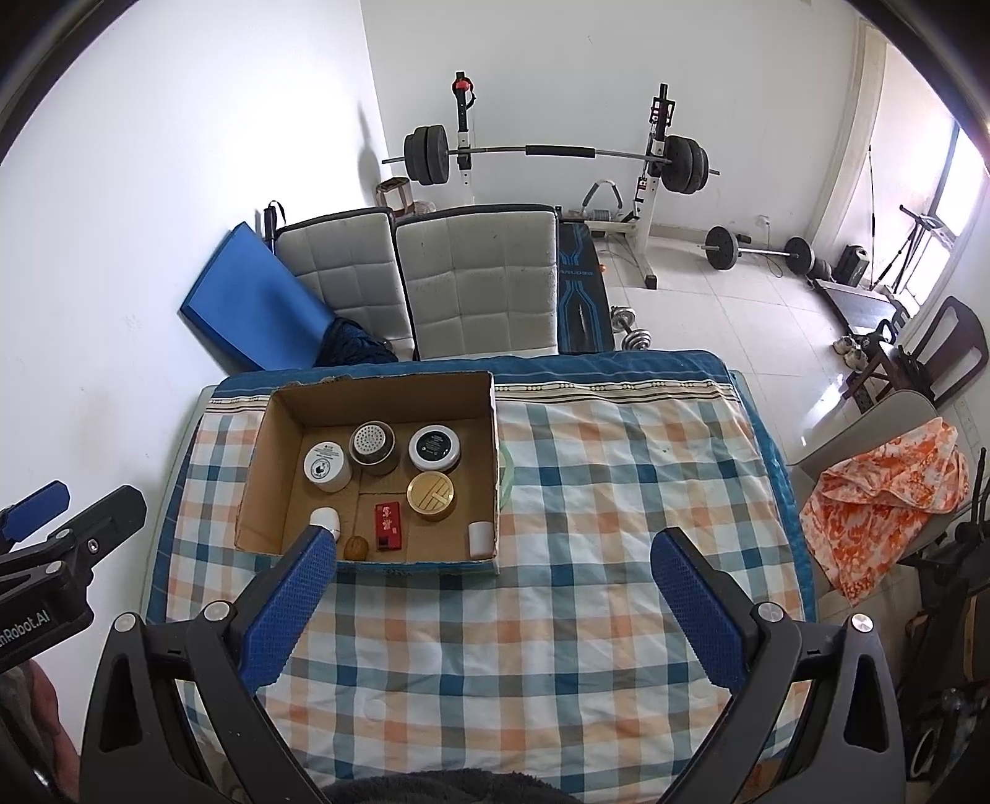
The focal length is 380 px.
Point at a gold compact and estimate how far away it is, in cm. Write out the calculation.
Pixel: (431, 490)
Edge pixels: (430, 470), (430, 521)
Span in pixels = 521 − 470 = 51 px
True span ≈ 6.9 cm
Distance from the camera = focal length × true span / span in pixels = 380 × 6.9 / 51 = 51.4 cm
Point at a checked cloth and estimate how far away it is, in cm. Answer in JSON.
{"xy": [558, 668], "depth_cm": 39.5}
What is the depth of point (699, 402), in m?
0.570
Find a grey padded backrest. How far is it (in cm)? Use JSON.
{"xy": [479, 269], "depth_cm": 89.9}
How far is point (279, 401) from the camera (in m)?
0.533
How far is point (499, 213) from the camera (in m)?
0.792
